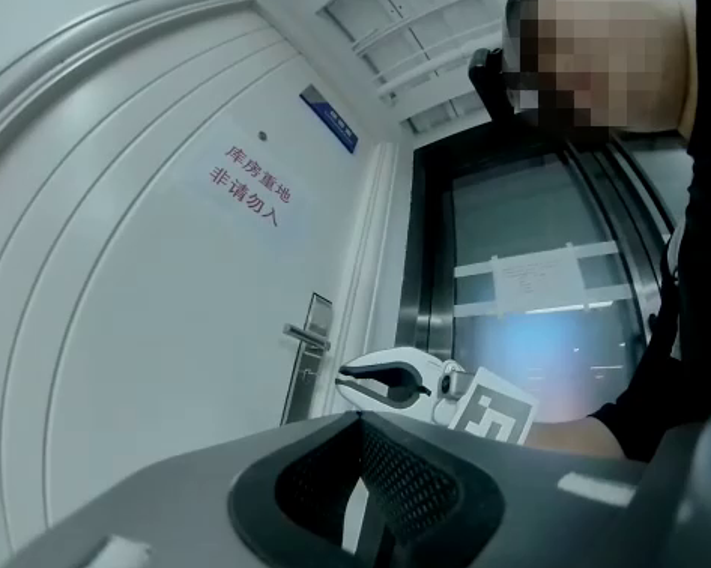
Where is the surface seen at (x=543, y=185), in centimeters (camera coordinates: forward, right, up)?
(89.0, 91.5, 50.6)

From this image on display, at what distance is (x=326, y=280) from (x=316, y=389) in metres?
0.298

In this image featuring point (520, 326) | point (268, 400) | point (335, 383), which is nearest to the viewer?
point (335, 383)

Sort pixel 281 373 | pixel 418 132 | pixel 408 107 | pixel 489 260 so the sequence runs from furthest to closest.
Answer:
pixel 418 132, pixel 408 107, pixel 489 260, pixel 281 373

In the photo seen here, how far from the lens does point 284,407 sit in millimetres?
454

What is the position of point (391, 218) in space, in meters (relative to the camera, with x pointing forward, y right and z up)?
(0.962, 0.155, 0.284)

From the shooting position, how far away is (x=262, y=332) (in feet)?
1.492

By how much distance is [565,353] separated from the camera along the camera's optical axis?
0.559 m

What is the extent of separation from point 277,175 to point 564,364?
102.9 centimetres

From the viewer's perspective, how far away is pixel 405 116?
1.296 m

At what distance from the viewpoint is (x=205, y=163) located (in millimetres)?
401

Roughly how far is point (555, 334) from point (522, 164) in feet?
3.169

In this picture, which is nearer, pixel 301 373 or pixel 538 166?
pixel 301 373

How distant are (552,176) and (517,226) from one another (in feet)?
1.269

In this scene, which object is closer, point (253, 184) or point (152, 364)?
point (152, 364)

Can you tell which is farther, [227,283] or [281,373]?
[281,373]

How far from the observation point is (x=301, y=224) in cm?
59.2

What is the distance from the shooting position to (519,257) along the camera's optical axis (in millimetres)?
811

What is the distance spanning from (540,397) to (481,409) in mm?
675

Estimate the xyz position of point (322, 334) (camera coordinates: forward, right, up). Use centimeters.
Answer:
(57.7, -8.7, -13.1)

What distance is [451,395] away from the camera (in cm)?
18.1

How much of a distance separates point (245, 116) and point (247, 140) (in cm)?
7.9

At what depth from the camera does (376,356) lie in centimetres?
24.4
